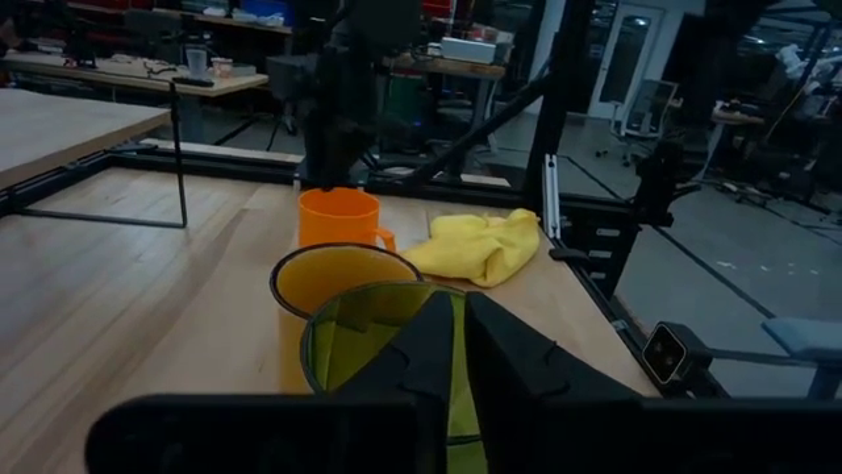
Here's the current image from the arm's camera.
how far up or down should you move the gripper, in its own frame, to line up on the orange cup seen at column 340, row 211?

Down 2.9 in

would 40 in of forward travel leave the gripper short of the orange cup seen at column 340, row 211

No

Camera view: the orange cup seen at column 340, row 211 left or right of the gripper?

Left

